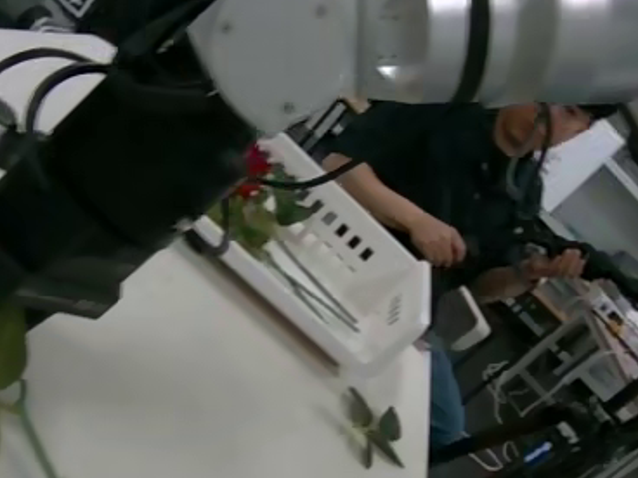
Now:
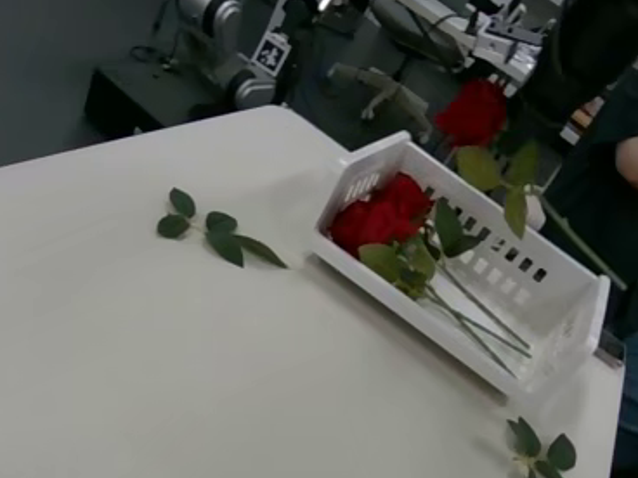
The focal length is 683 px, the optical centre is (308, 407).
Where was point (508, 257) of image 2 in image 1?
[338, 232]
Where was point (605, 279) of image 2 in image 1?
[426, 264]
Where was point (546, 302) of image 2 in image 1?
[371, 281]
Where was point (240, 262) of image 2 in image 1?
hidden
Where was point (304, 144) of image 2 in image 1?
hidden
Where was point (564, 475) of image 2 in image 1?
[393, 446]
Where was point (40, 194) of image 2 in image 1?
out of view
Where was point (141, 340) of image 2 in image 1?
out of view
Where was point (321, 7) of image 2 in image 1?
out of view
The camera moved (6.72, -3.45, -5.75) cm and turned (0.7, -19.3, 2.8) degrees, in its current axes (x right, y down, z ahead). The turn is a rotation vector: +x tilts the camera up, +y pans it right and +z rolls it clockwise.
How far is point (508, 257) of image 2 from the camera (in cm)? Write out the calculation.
Match in image 1: (338, 232)
Lens distortion: small
Without the rotation = (338, 232) rotated by (-0.7, 19.3, -2.8) degrees = (571, 221)
Parallax in x = 571 - 508 = 63 px
Pixels from centre = 571 - 308 = 263 px
Depth = (focal length * move right - pixels from centre * move ahead) / parallax = (683 * 6.72 - 263 * (-5.75)) / 63 = (4589.76 - (-1512.25)) / 63 = 6102.01 / 63 = 96.9 cm
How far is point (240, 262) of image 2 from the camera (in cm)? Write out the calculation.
Match in image 1: hidden, so can't triangulate
Estimated depth ≈ 76.7 cm
